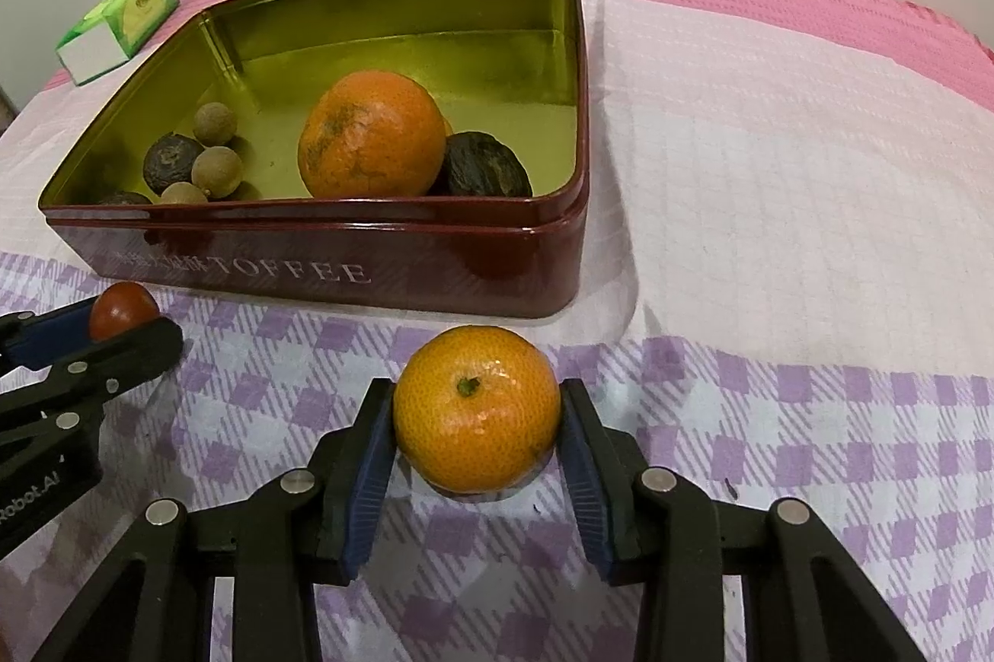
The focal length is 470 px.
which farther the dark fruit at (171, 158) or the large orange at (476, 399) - the dark fruit
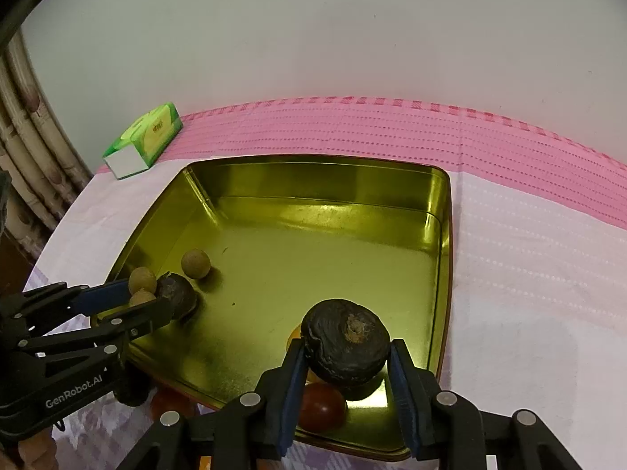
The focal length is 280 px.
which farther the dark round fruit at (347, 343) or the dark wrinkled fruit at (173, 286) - the dark wrinkled fruit
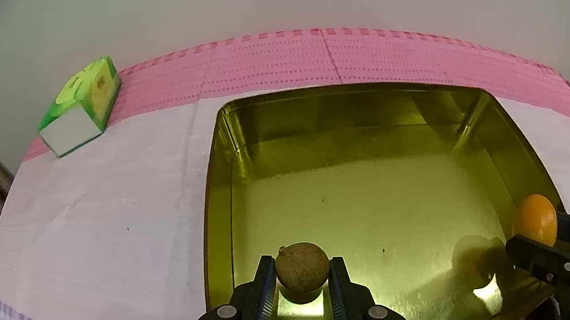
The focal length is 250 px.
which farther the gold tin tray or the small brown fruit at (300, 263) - the gold tin tray
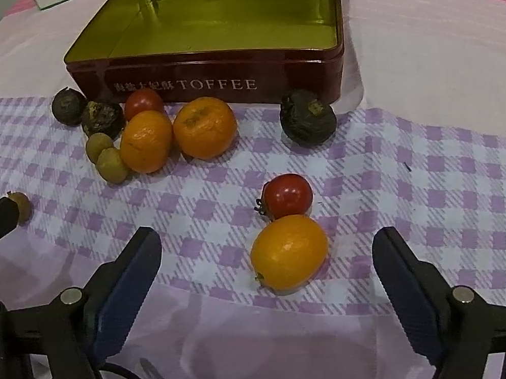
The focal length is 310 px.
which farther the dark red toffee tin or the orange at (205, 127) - the dark red toffee tin
